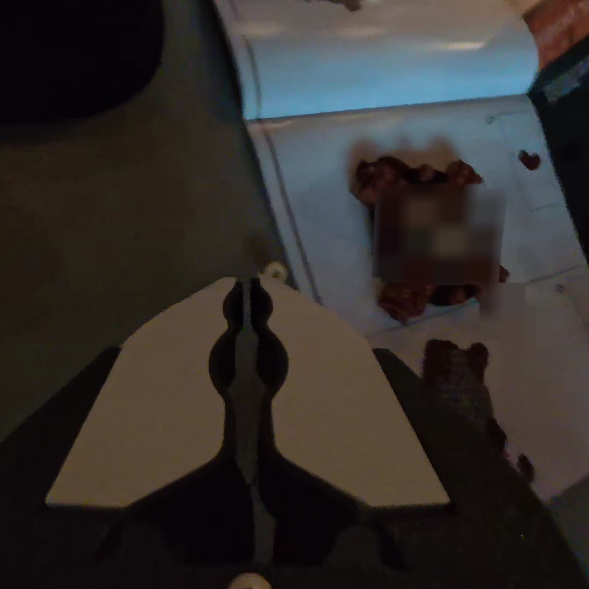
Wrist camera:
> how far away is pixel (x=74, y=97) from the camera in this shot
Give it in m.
0.141 meters
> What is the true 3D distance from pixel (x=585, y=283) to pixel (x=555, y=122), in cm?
8.9 centimeters
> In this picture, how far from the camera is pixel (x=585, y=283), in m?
0.244 meters
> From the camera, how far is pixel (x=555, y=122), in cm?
24.7 centimeters
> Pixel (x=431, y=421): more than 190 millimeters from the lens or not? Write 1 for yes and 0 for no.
0
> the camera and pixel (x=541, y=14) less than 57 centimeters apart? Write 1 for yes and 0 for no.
1
